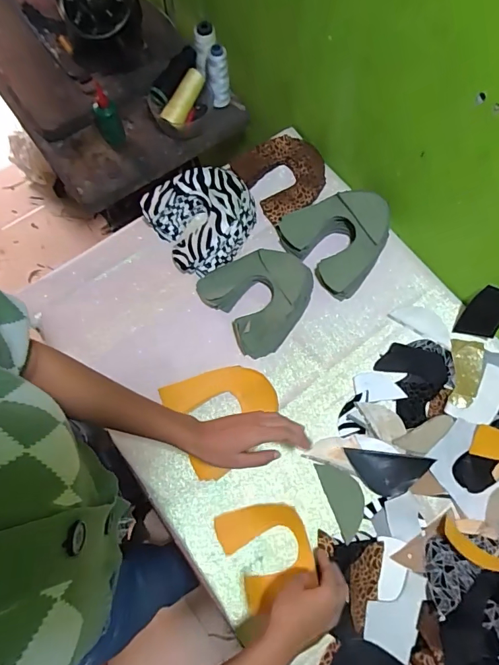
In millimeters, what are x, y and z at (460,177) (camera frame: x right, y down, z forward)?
(298, -220, 598)

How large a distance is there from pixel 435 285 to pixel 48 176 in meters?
1.408

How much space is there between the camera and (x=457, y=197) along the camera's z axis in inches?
24.56

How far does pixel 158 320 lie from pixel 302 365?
253mm

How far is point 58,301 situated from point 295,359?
1.331 feet

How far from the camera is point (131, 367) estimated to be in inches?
26.74

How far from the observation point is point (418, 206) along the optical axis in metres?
0.693

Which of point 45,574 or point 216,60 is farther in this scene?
point 216,60

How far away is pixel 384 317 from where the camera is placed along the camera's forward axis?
72.4cm

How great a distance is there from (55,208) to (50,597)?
1.606 m

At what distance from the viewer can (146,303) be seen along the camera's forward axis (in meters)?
0.725

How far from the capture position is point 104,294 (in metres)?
0.720

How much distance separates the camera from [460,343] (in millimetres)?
705

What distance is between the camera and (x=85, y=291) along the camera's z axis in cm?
71.8

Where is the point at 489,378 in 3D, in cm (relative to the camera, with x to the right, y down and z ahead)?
(38.9, 7.4, 68.5)

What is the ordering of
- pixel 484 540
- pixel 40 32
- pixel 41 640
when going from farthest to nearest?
pixel 40 32 → pixel 484 540 → pixel 41 640

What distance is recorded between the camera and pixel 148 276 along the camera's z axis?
0.735 meters

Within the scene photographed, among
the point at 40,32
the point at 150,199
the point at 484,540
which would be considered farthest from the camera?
the point at 40,32

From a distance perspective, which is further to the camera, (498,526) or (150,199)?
(150,199)

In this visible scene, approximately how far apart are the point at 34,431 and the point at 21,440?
14mm

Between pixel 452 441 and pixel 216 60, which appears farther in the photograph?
pixel 216 60

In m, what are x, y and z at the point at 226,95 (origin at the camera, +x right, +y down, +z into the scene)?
(-0.047, -0.470, 0.840)

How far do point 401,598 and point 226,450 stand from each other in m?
0.322
